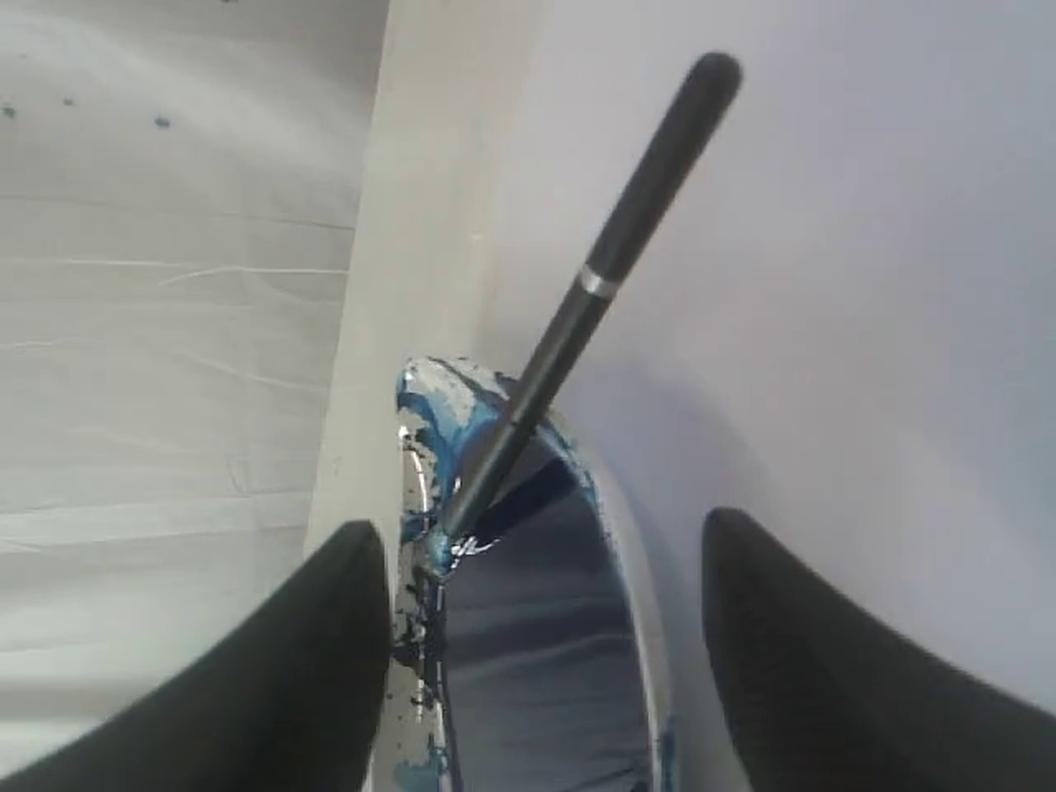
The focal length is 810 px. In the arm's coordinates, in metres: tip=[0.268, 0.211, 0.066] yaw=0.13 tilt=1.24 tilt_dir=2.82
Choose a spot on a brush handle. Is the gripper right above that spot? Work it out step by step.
Brush handle: pixel (705, 94)
Where the gripper would land: (905, 566)
Error right in the image ≈ 0.006 m (measured in the arm's xy plane; from this camera angle, the point appears left of the landing spot)
Error up in the image ≈ 0.077 m
Image right, in the arm's axes = (cos(yaw), sin(yaw)) = (cos(0.13), sin(0.13)) = (0.992, 0.130)
Image up, in the arm's axes = (-sin(yaw), cos(yaw)) = (-0.130, 0.992)
Move = error right · image right + error up · image up = 0.006 · (0.992, 0.130) + 0.077 · (-0.130, 0.992) = (-0.004, 0.077) m
Goal = tip + move = (0.268, 0.211) + (-0.004, 0.077) = (0.264, 0.288) m
Length of the move = √((-0.004)² + 0.077²) = 0.077 m
Lined up (within 0.02 m)? 0.077 ≥ 0.02, so no
